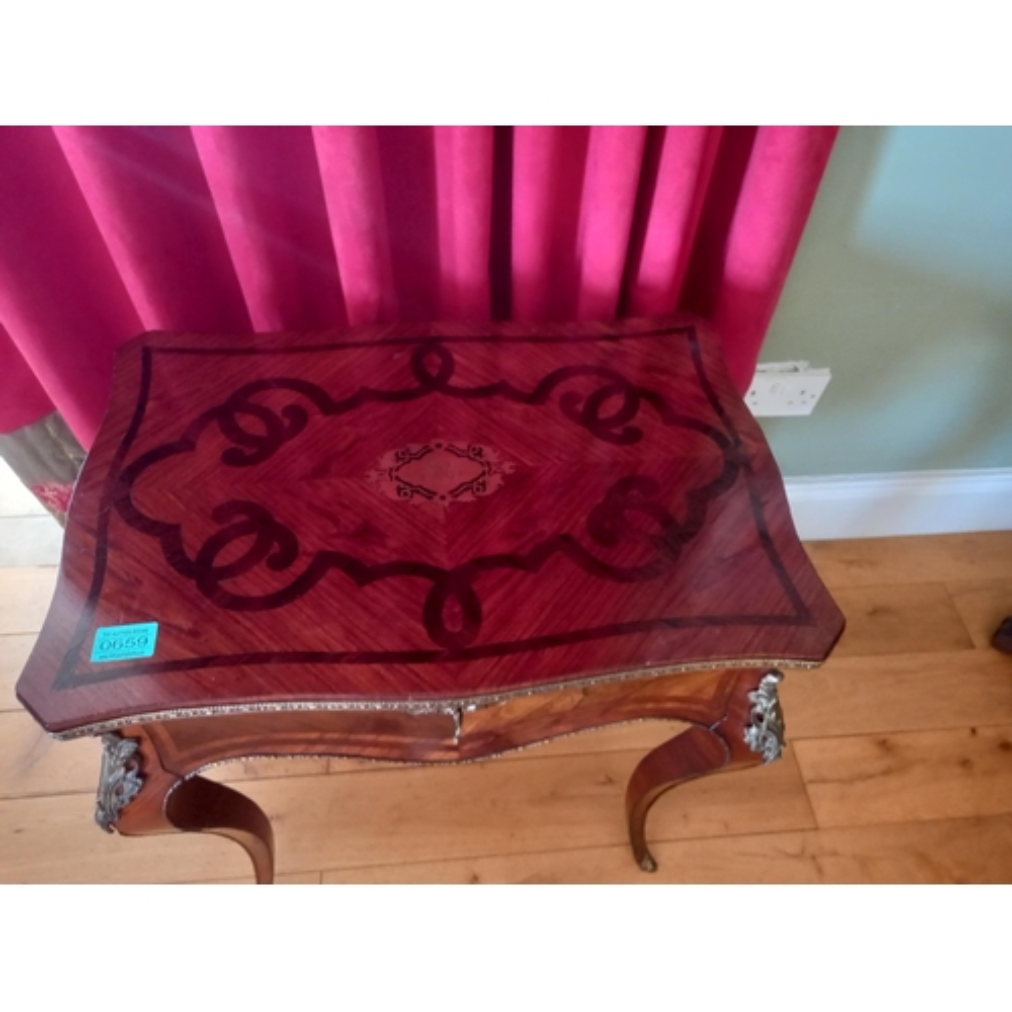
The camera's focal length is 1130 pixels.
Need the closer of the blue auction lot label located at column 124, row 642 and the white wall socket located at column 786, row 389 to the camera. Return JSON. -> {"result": "blue auction lot label"}
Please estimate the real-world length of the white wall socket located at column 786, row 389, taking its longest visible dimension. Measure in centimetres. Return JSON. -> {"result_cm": 12.3}
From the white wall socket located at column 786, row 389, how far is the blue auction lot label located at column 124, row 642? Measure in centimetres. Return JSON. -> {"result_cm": 101.3}
